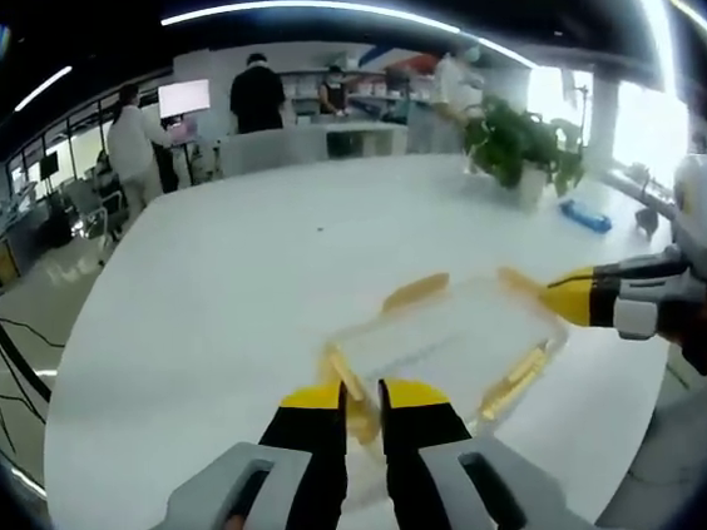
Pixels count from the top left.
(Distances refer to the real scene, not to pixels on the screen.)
How far is it from pixel 443,173 over to pixel 549,128?
Answer: 44.1 cm
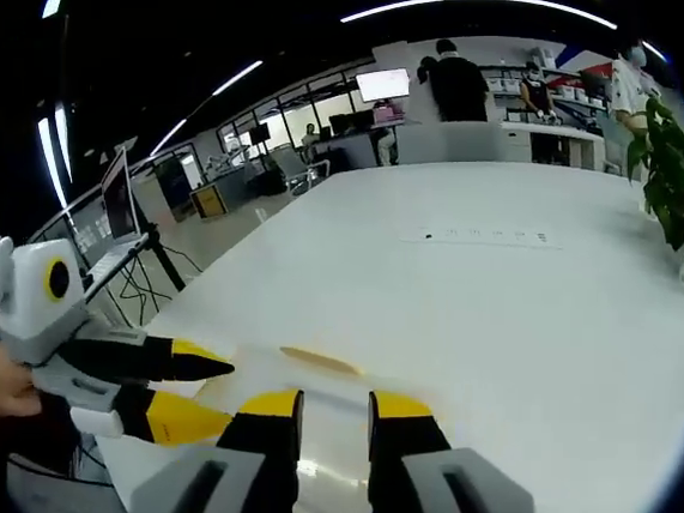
How far is it from the container at 331,465 over to pixel 484,245?
Answer: 36.7 cm
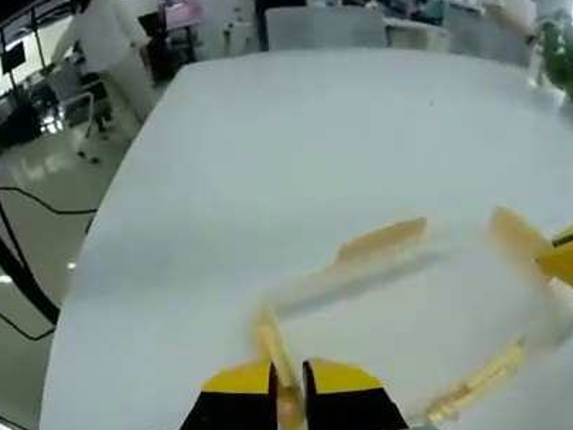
How far is it from pixel 463,246 over to the white table at 294,149?
Answer: 22.0 cm
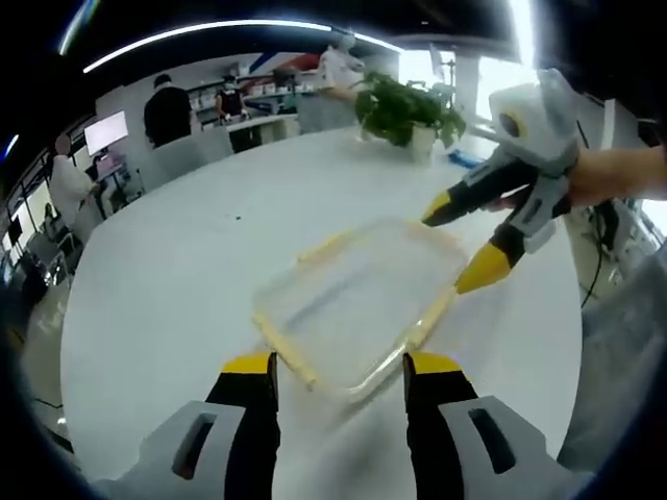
How far is it from the round white table at 177,281 over to pixel 334,435?
Answer: 28.3 cm
